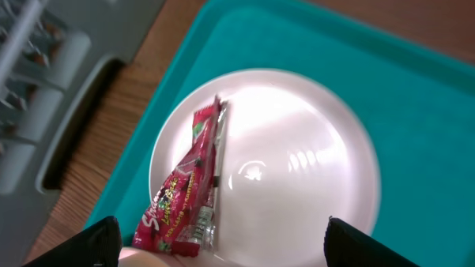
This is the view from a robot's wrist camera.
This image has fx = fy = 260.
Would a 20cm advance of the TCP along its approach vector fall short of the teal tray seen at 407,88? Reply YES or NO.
NO
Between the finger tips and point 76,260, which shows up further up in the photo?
In the photo, the finger tips appear further up.
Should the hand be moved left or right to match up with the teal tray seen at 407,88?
Easy: right.
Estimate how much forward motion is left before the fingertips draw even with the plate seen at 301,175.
It's 4.4in.
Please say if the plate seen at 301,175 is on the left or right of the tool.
Easy: right.
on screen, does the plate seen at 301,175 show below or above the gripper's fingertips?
The plate seen at 301,175 appears above the gripper's fingertips in the camera image.
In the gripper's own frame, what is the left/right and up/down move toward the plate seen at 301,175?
The gripper should go 2.6in right and 1.9in down.
